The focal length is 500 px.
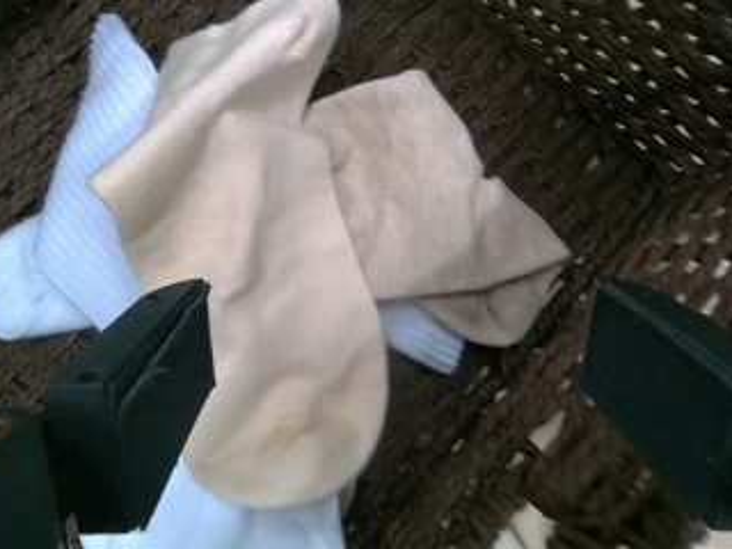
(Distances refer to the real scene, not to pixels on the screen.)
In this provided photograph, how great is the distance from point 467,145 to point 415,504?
0.133 meters

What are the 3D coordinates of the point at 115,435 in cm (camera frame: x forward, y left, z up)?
(6.1, 3.2, -2.1)

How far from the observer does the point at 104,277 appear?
0.165 meters

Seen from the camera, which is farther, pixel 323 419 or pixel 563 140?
pixel 563 140

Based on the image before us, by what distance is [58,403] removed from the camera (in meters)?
0.060

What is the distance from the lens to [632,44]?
7.05 inches

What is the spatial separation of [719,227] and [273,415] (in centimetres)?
16.0

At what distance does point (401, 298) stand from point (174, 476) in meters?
0.102

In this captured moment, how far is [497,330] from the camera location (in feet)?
0.641

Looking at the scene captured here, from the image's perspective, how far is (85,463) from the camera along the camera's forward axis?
6.2 centimetres

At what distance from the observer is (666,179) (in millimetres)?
216

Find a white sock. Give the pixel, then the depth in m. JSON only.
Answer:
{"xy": [76, 245], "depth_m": 0.160}

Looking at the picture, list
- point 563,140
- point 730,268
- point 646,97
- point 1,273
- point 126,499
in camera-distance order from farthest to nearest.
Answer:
point 563,140 → point 646,97 → point 1,273 → point 730,268 → point 126,499

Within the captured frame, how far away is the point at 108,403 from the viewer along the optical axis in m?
0.061

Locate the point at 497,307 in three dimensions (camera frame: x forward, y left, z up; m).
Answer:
(0.194, -0.051, -0.013)

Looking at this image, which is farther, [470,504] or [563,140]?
[563,140]

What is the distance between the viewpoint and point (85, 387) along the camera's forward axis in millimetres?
60

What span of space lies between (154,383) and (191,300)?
2.0cm
